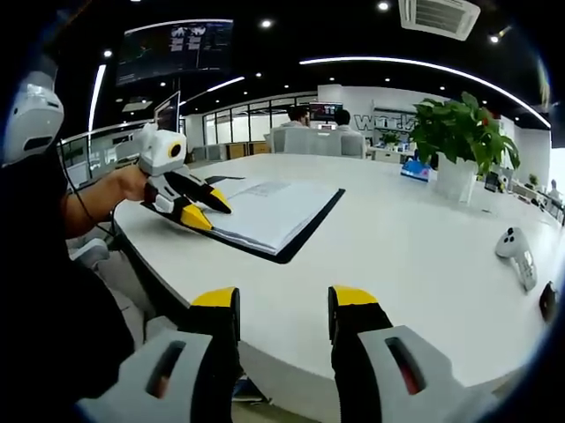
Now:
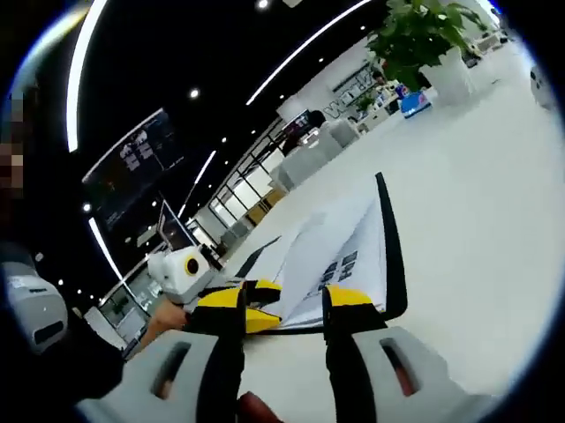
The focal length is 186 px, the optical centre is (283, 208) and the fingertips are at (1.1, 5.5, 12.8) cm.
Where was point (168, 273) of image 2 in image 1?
[153, 145]
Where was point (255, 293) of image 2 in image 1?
[207, 197]
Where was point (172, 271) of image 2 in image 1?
[158, 145]
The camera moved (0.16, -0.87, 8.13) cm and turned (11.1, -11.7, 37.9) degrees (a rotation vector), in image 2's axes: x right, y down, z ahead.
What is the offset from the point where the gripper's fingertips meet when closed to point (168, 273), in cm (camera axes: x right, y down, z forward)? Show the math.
Same point in image 1: (153, 145)
Lens distortion: too large to triangulate
Estimated depth ≈ 19.1 cm
Right of the camera ≈ -14.6 cm
Down from the camera ≈ 8.3 cm
Offset = (right, down, depth) - fingertips = (-14.6, 8.3, 19.1) - (1.1, 5.5, 12.8) = (-15.7, 2.8, 6.3) cm
Would the fingertips close on that exact spot? no
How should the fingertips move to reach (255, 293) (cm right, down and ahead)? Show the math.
Same point in image 1: (207, 197)
Lens distortion: too large to triangulate
Estimated depth ≈ 23.6 cm
Right of the camera ≈ -3.9 cm
Down from the camera ≈ 11.9 cm
Offset = (right, down, depth) - fingertips = (-3.9, 11.9, 23.6) - (1.1, 5.5, 12.8) = (-5.0, 6.4, 10.8) cm
Would the fingertips close on that exact spot? no
